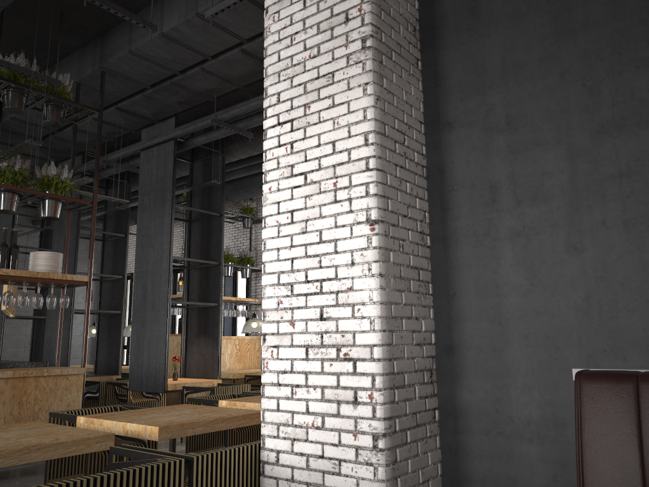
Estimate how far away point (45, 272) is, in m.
6.183
